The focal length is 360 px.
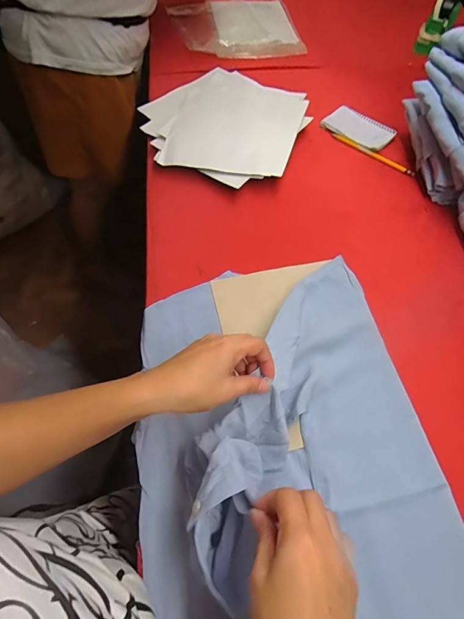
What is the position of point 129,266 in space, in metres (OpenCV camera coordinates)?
(-0.450, -0.188, 1.565)

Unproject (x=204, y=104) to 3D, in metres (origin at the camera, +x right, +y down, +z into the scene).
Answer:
(-0.055, -0.407, 0.712)

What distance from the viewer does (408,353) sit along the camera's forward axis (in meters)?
0.527

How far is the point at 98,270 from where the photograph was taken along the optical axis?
157.5 centimetres

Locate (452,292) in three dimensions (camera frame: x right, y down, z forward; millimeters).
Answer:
(329, -25, 534)

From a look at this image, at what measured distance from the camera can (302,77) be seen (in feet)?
2.728

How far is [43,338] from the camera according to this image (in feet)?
4.545

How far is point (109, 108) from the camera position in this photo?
2.851 feet

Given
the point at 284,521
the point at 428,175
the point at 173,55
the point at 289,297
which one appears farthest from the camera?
the point at 173,55

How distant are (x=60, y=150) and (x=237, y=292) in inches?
29.64

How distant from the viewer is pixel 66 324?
55.66 inches

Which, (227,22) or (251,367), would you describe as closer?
(251,367)

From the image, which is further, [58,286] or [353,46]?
[58,286]

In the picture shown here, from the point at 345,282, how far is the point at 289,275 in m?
0.082

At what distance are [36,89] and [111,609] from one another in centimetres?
97.9

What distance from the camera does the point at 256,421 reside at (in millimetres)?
375

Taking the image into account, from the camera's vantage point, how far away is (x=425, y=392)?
50.6 cm

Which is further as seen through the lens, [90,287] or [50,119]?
[90,287]

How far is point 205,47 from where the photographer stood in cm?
87.2

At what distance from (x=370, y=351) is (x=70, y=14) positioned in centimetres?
83.9

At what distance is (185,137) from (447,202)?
18.98 inches

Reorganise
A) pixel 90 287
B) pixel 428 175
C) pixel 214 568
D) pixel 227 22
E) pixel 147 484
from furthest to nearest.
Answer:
pixel 90 287, pixel 227 22, pixel 428 175, pixel 147 484, pixel 214 568

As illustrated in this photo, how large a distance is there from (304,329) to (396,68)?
0.800 meters
